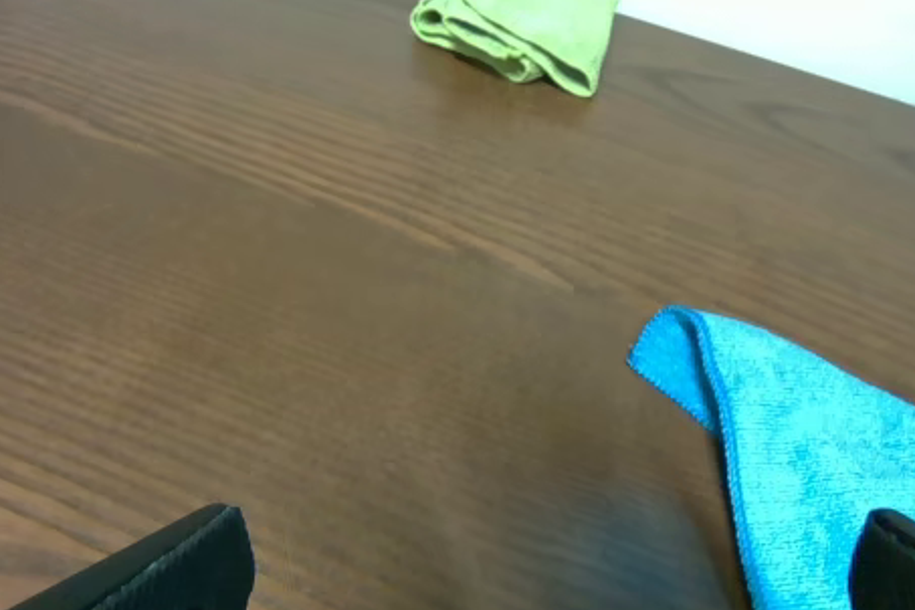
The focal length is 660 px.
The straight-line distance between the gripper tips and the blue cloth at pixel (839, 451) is 20.8 centimetres.
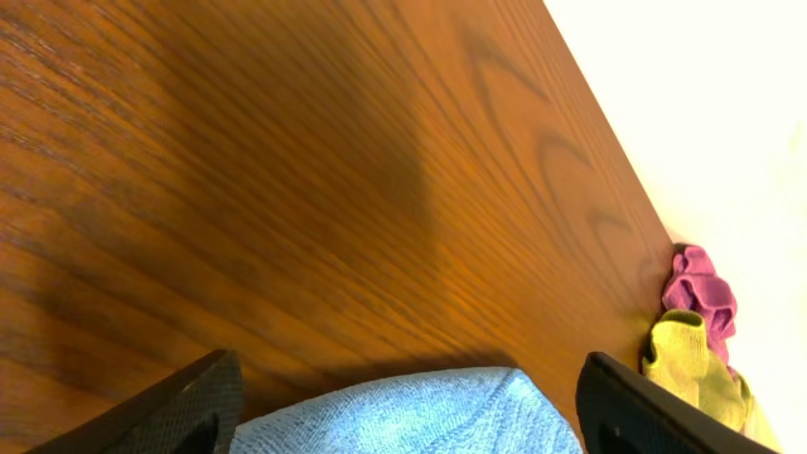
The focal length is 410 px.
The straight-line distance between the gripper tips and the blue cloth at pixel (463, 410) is 13.3 centimetres.
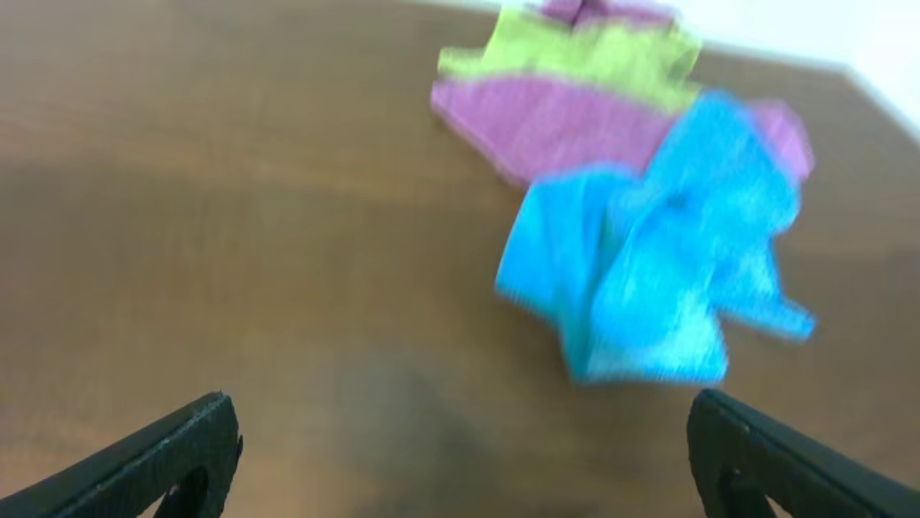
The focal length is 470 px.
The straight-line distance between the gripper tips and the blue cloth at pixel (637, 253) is 17.2 centimetres.
